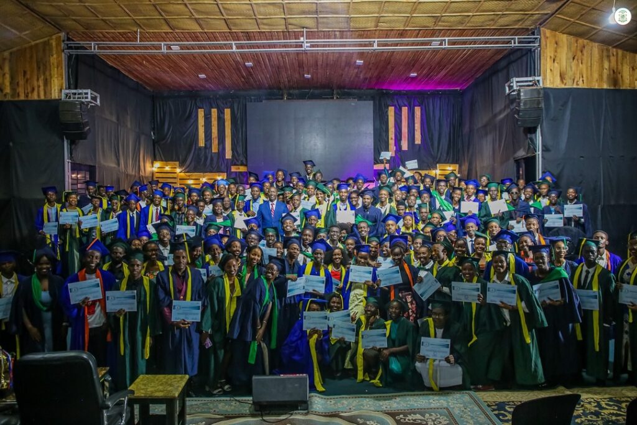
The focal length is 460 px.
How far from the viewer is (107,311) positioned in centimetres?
509

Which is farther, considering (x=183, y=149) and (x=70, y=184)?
(x=183, y=149)

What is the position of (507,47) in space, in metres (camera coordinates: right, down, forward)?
(4.05, -3.54, 9.81)

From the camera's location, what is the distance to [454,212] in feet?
27.5

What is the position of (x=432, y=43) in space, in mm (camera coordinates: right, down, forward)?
(2718, -4014, 10891)

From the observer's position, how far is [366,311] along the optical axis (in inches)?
209

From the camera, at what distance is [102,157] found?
1159 centimetres

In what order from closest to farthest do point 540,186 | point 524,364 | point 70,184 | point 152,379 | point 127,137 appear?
1. point 152,379
2. point 524,364
3. point 540,186
4. point 70,184
5. point 127,137

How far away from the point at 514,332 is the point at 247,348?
299cm

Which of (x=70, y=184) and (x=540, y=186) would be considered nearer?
(x=540, y=186)

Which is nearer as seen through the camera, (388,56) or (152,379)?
(152,379)

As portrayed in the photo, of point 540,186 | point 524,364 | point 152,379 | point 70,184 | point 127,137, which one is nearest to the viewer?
point 152,379

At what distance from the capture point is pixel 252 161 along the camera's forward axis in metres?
14.7

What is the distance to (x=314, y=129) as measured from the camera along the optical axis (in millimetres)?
14648

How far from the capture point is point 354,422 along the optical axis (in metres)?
4.26

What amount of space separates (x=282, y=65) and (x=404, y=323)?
9.27 metres

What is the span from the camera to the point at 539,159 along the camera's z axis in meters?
9.95

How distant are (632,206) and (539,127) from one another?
2.68m

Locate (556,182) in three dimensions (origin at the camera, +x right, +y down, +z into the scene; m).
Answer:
(4.98, -0.63, 9.58)

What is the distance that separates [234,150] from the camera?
15578 mm

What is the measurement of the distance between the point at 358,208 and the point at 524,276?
4.00m

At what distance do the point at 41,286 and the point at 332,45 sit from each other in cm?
832

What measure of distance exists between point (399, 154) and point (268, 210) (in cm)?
769
